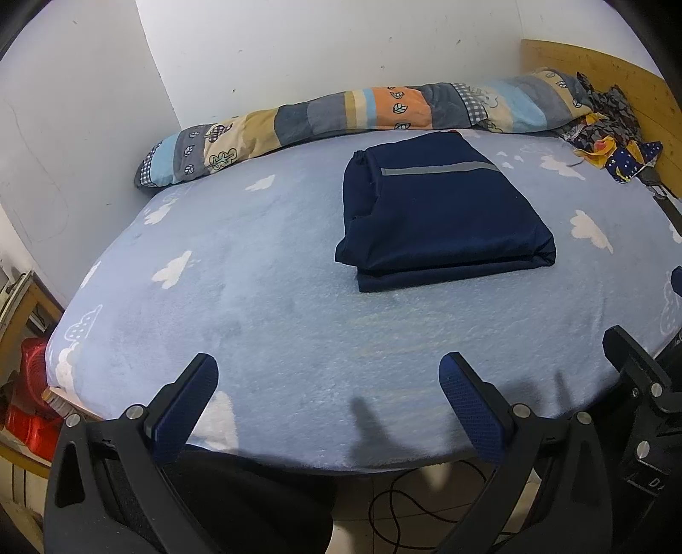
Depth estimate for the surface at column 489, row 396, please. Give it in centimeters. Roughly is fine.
7 centimeters

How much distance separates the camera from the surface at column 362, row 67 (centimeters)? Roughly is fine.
92 centimeters

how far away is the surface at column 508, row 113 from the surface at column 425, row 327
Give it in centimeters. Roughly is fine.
77 centimeters

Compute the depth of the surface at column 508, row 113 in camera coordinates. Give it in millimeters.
537 millimeters

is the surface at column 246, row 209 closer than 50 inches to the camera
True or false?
true

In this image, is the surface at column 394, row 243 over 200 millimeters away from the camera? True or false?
true

